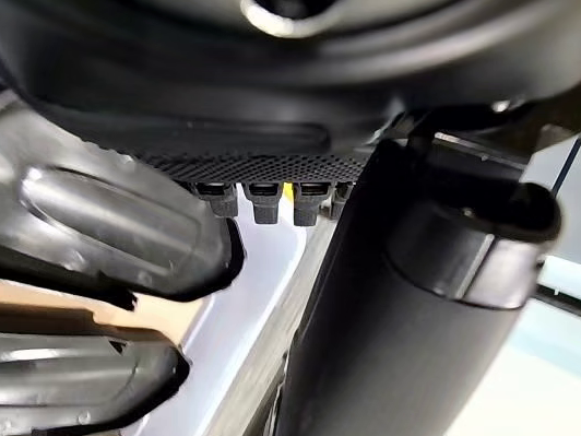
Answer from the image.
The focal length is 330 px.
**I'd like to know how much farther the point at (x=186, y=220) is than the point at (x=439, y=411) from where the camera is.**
It's 29.7 centimeters deeper.

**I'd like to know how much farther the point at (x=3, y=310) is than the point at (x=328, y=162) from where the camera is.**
It's 18.5 centimeters deeper.

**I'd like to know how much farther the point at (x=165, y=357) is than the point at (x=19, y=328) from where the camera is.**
It's 13.7 centimeters deeper.

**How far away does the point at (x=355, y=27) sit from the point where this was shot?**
Around 4.3 centimeters.

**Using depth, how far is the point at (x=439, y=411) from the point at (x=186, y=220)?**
About 33.1 centimeters.

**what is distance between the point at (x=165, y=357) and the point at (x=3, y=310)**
I'd say 18.5 centimeters.

